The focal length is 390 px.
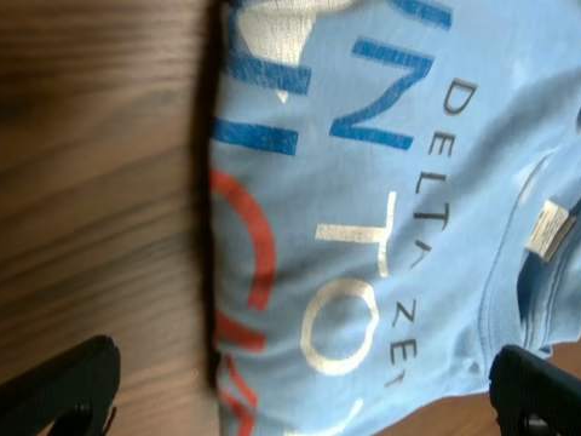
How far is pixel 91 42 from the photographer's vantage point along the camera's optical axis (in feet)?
0.412

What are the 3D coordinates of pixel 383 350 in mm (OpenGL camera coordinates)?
(46, -66, -192)

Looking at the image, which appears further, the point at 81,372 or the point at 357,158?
the point at 357,158

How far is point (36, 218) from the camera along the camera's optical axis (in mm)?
139

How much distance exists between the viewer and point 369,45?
0.132 metres

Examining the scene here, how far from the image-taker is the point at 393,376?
0.200 meters

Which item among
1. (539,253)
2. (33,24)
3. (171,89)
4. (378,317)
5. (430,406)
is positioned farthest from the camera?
(430,406)

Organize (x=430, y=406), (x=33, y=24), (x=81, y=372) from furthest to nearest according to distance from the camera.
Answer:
(x=430, y=406), (x=33, y=24), (x=81, y=372)

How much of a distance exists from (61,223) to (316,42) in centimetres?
10.8

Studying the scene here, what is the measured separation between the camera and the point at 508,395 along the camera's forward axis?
0.085 meters

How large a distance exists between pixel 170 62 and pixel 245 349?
0.114 m

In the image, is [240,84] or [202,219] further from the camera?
[202,219]

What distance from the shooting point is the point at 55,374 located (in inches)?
2.92

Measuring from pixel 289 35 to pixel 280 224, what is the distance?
0.213 feet

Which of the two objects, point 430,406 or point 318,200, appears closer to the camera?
point 318,200

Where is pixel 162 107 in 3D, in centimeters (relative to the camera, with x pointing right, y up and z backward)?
(-4.5, 3.9, -14.1)

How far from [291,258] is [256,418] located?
0.080 metres

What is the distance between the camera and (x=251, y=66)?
124 millimetres

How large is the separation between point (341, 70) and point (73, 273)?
123mm

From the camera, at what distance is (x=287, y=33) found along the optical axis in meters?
0.122

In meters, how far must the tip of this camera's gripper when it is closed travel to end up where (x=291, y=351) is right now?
0.077

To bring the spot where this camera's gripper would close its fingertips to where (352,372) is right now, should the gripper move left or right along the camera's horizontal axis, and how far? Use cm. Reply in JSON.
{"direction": "right", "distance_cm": 2.7}

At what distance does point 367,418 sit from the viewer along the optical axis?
0.202m

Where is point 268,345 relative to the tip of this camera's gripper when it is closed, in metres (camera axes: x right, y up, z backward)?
(-0.012, -0.020, -0.071)

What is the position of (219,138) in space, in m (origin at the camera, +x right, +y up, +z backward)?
(-0.024, 0.027, -0.134)

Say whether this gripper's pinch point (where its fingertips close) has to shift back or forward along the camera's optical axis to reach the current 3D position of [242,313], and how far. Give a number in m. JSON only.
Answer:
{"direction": "forward", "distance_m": 0.065}
